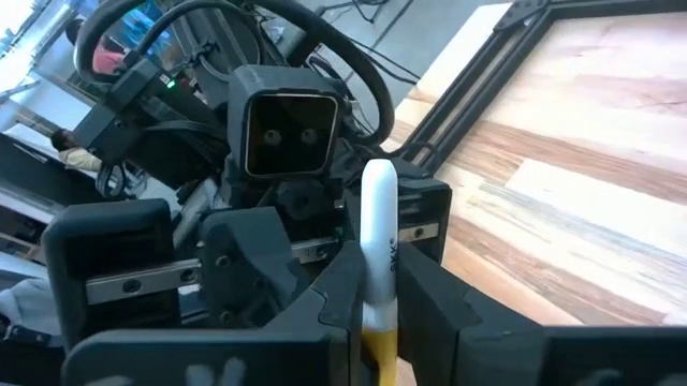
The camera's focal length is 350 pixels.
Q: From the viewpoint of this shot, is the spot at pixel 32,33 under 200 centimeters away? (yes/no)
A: No
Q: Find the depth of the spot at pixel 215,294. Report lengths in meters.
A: 0.138
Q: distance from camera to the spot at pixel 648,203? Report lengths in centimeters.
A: 31.2
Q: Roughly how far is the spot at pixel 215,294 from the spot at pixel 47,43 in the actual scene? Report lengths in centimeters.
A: 488.9
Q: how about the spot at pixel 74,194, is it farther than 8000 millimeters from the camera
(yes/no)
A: No
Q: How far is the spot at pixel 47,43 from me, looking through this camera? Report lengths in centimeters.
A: 360.5
